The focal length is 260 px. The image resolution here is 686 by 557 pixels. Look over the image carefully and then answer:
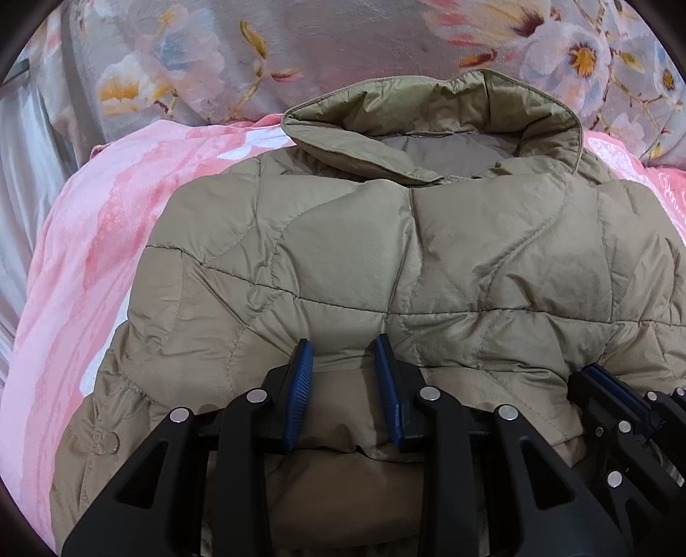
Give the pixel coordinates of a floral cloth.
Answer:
(300, 52)

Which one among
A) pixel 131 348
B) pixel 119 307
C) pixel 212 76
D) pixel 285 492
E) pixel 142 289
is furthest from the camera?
pixel 212 76

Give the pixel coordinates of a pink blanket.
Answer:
(86, 257)

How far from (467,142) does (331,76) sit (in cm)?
21.3

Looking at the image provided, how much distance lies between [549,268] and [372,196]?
0.307 ft

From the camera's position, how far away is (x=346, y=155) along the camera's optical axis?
0.532ft

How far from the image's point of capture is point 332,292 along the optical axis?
0.403 feet

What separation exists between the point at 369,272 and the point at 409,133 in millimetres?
179

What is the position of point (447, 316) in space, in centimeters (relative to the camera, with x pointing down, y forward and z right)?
(1.6, 10.2, 4.3)

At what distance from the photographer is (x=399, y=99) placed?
18.9 cm

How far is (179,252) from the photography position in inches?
5.39

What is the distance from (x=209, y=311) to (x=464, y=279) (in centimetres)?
11.8

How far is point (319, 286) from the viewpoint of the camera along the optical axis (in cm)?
12.5

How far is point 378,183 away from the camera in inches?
5.53

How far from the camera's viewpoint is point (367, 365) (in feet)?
0.362

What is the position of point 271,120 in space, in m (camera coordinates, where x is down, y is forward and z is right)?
(-0.241, 0.342, -0.109)

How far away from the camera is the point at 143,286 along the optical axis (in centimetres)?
12.9

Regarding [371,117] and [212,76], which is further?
[212,76]

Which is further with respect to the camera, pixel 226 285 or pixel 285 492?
pixel 226 285
